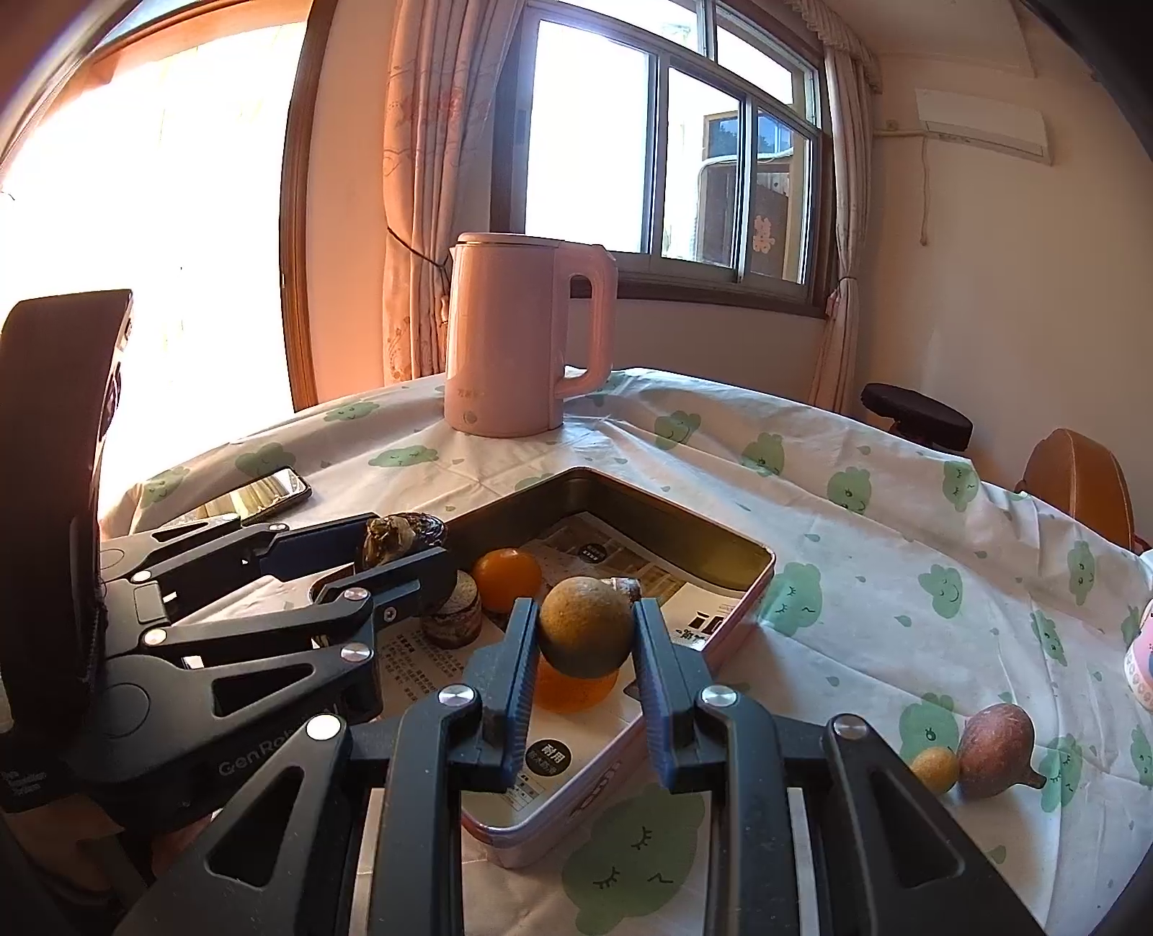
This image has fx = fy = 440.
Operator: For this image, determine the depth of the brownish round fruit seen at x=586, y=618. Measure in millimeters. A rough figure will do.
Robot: 105
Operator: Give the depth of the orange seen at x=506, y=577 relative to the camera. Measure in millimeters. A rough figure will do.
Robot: 223
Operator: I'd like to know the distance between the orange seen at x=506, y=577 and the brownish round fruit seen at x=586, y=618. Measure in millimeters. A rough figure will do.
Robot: 125
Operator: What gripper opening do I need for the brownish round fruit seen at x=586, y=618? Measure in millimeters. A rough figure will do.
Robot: 23
